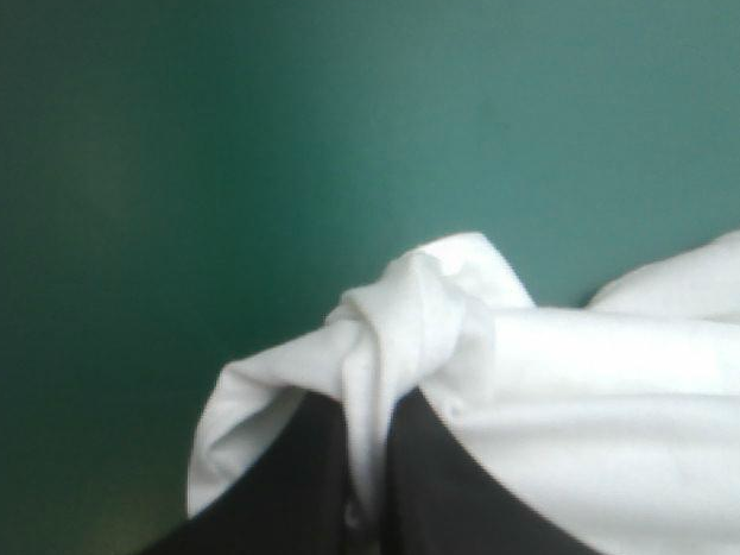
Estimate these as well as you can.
Query: Which is further off, the spot at (234, 505) or the spot at (73, 386)?
1. the spot at (234, 505)
2. the spot at (73, 386)
Result: 2
Query: Where along the depth axis is the spot at (628, 57), counting from the camera?
1. 34 cm
2. 18 cm
Result: 2
Query: Can you see whether the spot at (732, 83) or the spot at (384, 454) is farther from the camera?
1. the spot at (732, 83)
2. the spot at (384, 454)
Result: 1
Query: how far the spot at (384, 454) from the spot at (732, 83)
1. 8 cm
2. 17 cm
3. 23 cm
4. 12 cm
Result: 2
Query: Say how far the spot at (628, 57) is from the spot at (234, 505).
1. 34 cm
2. 18 cm
3. 63 cm
Result: 2
